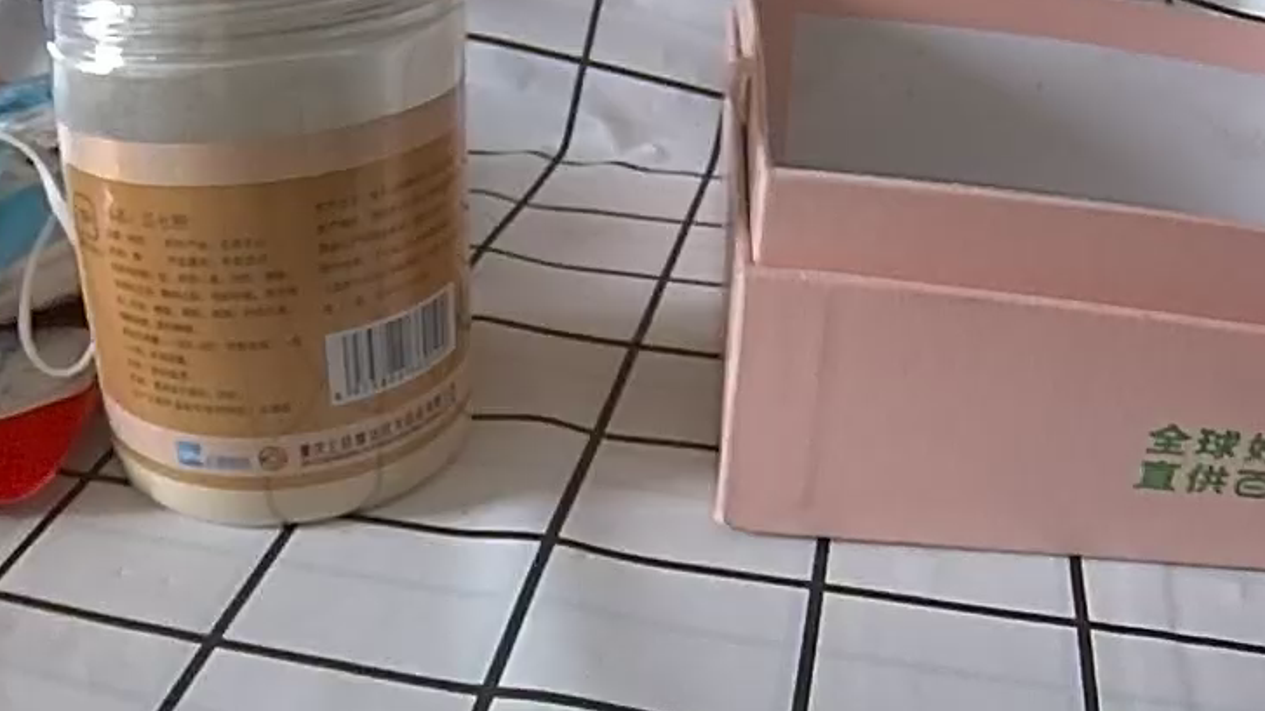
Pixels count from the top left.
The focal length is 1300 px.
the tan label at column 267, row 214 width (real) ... 63 millimeters
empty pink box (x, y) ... column 1180, row 423
